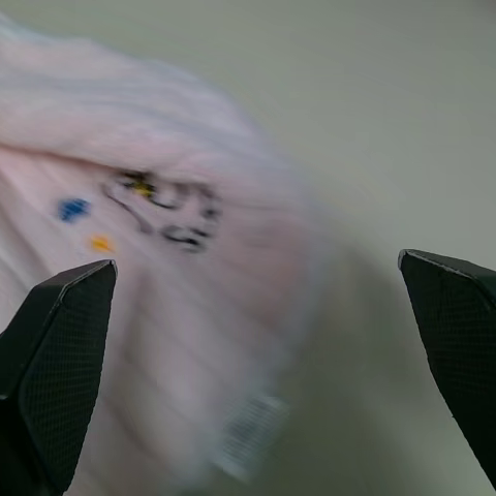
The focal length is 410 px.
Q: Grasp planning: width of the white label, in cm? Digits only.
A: 1.1
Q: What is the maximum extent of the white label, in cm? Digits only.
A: 2.2
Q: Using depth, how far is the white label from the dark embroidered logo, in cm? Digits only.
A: 7.9
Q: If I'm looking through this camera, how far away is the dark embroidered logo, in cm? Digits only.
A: 14.7
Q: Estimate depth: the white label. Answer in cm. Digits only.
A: 10.6
